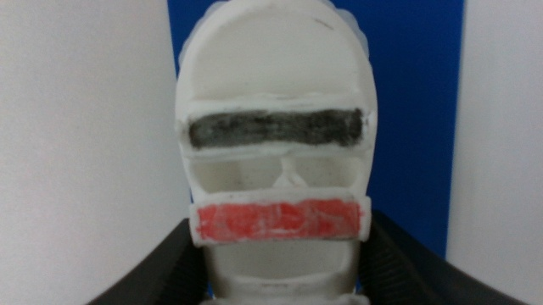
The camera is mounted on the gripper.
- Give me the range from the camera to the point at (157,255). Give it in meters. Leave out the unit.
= 0.091
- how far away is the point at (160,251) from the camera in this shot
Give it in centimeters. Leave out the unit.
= 9.3
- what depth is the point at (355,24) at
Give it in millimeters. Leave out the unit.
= 139
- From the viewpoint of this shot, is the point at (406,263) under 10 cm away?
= Yes.
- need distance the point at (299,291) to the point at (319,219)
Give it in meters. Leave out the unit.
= 0.021
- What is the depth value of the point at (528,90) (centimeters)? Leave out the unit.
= 13.9
